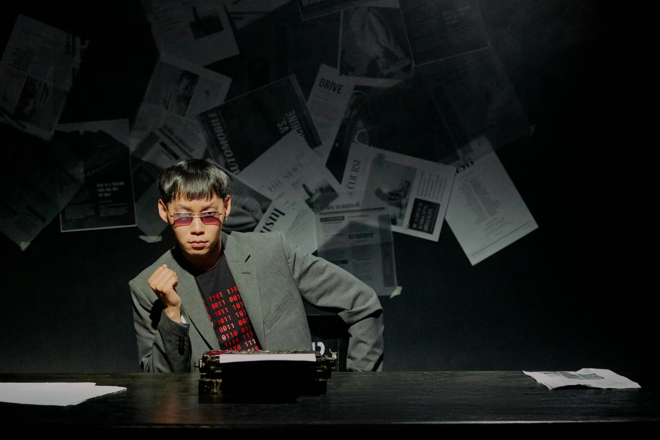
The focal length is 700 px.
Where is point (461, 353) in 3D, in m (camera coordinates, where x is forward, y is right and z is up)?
(2.59, 0.48, -0.49)

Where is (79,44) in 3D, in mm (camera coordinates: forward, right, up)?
(2450, -889, 624)

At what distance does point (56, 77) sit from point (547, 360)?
2.05 meters

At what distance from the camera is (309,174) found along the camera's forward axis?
8.37 feet

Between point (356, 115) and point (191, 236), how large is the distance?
0.86 metres

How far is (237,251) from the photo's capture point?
2.19m

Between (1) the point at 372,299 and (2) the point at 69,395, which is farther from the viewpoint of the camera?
(1) the point at 372,299

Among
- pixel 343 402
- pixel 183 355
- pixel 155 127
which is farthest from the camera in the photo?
pixel 155 127

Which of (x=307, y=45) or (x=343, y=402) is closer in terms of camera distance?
(x=343, y=402)

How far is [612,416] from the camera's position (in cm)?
136

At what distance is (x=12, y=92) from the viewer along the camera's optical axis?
244cm

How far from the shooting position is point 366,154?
2.56 m

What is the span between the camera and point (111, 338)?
2.52m

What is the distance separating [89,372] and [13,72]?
1.13 metres

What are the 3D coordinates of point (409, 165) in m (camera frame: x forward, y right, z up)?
(2.57, 0.29, 0.20)

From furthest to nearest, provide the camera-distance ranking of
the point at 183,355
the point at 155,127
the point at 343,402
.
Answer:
the point at 155,127, the point at 183,355, the point at 343,402

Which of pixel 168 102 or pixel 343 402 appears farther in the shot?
pixel 168 102

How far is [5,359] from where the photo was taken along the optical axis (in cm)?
250

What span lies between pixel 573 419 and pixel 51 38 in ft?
6.85

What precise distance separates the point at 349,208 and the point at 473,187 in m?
0.45

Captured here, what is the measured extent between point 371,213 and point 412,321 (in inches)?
16.7

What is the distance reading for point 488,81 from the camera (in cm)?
256

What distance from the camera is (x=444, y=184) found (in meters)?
2.58
